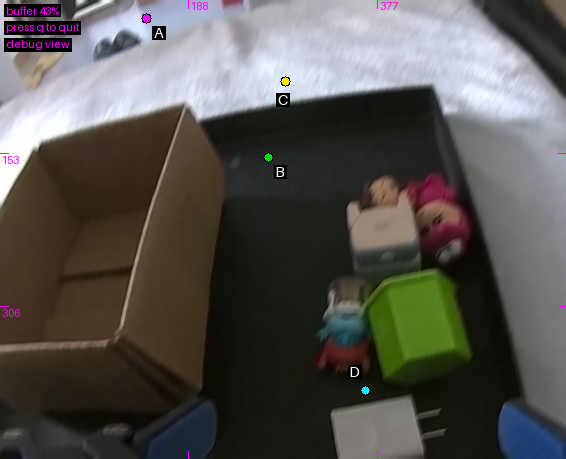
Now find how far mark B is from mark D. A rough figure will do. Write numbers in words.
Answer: two hundred twenty-six millimetres
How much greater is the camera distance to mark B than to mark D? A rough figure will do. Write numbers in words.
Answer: one hundred fifty-seven millimetres
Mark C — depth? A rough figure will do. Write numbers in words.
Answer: five hundred eight millimetres
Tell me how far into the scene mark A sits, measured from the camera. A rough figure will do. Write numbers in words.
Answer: two thousand two hundred fifty-one millimetres
